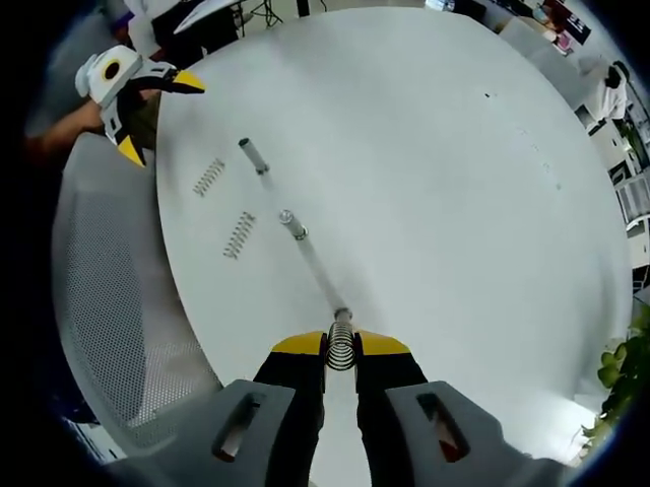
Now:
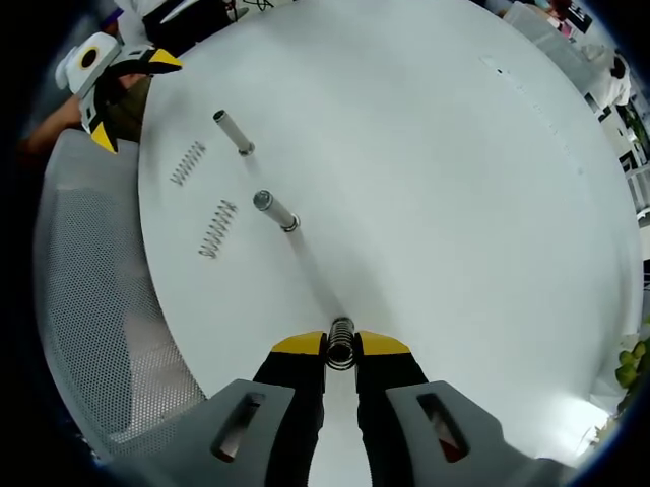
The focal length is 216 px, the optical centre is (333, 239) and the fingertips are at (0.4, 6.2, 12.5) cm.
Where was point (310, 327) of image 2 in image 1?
[312, 327]
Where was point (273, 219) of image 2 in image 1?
[289, 230]
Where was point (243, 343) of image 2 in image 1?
[258, 334]
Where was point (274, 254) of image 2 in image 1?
[287, 260]
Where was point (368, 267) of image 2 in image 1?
[368, 274]
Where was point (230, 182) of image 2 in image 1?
[249, 196]
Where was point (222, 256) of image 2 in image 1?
[243, 259]
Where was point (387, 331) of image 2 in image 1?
[386, 331]
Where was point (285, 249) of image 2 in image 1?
[296, 255]
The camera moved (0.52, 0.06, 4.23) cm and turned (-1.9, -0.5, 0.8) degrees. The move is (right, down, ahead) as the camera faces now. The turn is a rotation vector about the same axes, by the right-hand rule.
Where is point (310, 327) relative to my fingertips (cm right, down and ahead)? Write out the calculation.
In image 1: (312, 327)
Lens distortion: small
With the camera's turn undone = (312, 327) rotated by (1.9, 0.5, -0.8) degrees = (315, 319)
Disparity in y = 319 - 327 = -8 px, too small to triangulate
Depth ≈ 15.6 cm
Right of the camera ≈ -1.8 cm
Down from the camera ≈ 6.8 cm
Offset = (right, down, depth) - fingertips = (-1.8, 6.8, 15.6) - (0.4, 6.2, 12.5) = (-2.2, 0.6, 3.1) cm
Would the fingertips close on that exact spot? no
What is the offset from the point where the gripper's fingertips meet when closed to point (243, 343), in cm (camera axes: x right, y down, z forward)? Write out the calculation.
In image 1: (258, 334)
Lens distortion: too large to triangulate
Depth ≈ 15.7 cm
Right of the camera ≈ -7.7 cm
Down from the camera ≈ 8.9 cm
Offset = (right, down, depth) - fingertips = (-7.7, 8.9, 15.7) - (0.4, 6.2, 12.5) = (-8.1, 2.7, 3.2) cm
Would the fingertips close on that exact spot? no
